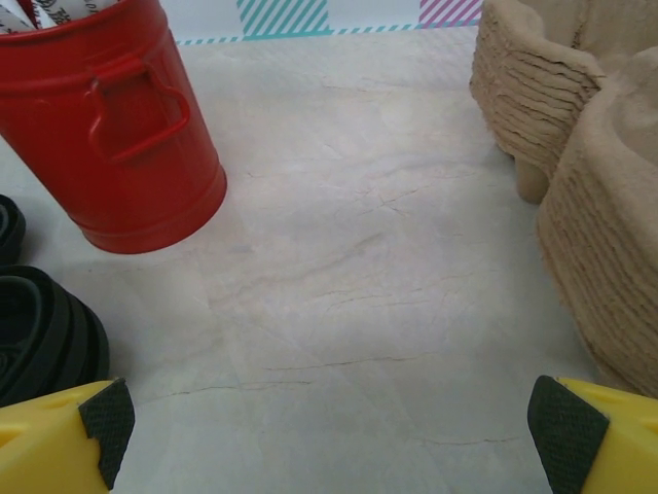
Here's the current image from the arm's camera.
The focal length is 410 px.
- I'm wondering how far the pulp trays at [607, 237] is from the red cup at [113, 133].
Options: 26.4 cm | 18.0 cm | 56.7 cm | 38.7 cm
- 18.0 cm
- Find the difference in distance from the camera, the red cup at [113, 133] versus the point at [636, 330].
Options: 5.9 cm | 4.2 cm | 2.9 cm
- 5.9 cm
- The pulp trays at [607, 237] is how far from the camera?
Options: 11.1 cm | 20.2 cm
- 11.1 cm
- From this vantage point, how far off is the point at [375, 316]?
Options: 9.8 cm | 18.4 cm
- 18.4 cm
